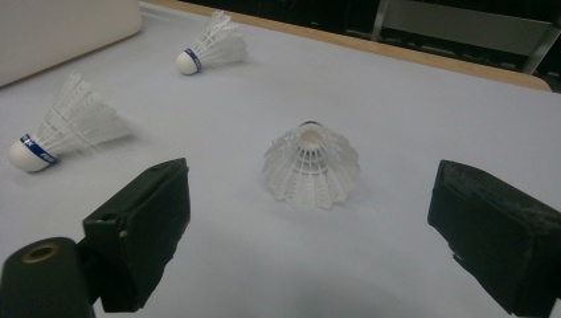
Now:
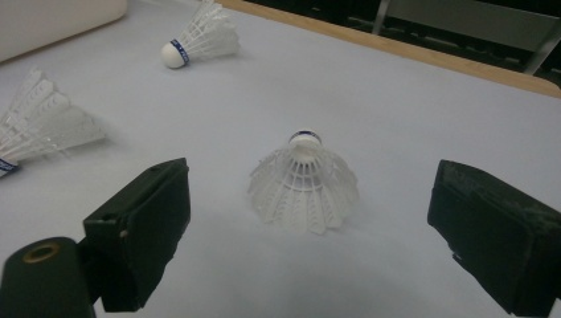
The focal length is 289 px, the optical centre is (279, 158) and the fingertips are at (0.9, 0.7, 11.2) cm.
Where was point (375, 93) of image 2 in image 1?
[373, 91]
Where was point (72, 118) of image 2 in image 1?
[104, 116]
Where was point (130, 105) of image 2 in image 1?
[150, 107]
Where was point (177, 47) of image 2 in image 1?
[191, 55]
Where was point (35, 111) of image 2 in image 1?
[74, 109]
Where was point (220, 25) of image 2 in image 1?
[229, 35]
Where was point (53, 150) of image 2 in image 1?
[86, 145]
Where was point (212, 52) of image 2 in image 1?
[222, 59]
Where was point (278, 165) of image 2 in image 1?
[288, 150]
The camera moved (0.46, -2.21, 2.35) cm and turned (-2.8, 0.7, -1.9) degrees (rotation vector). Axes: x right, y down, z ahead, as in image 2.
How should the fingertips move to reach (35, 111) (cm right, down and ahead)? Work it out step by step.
In image 1: (74, 109)
Lens distortion: small
Without the rotation = (74, 109) rotated by (2.8, -0.7, 1.9) degrees = (69, 87)
Disparity in x = 69 − 35 = 34 px
Pixels from centre = 69 − 279 = -210 px
Depth = (focal length × move right − pixels from centre × move ahead) ÷ disparity = (289 × 0.46 − (-210) × 2.35) ÷ 34 = (132.94 − (-493.5)) ÷ 34 = 626.44 ÷ 34 = 18.4 cm
Right of the camera ≈ -15.8 cm
Down from the camera ≈ -3.0 cm
From the fingertips = (right, down, depth) − fingertips = (-15.8, -3.0, 18.4) − (0.9, 0.7, 11.2) = (-16.7, -3.7, 7.2) cm
Would closing now pinch that exact spot? no
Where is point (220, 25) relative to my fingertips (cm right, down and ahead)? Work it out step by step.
In image 1: (229, 35)
Lens distortion: small
Without the rotation = (229, 35) rotated by (2.8, -0.7, 1.9) degrees = (229, 16)
Disparity in x = 229 − 220 = 9 px, too small to triangulate
Estimated depth ≈ 30.3 cm
Right of the camera = (x − centre x) × depth ÷ focal length = (220 − 279) × 30.3 ÷ 289 = -6.2 cm
Down from the camera = (y − centre y) × depth ÷ focal length = (25 − 158) × 30.3 ÷ 289 = -13.9 cm
From the fingertips = (right, down, depth) − fingertips = (-6.2, -13.9, 30.3) − (0.9, 0.7, 11.2) = (-7.1, -14.6, 19.1) cm
Would closing now pinch that exact spot? no
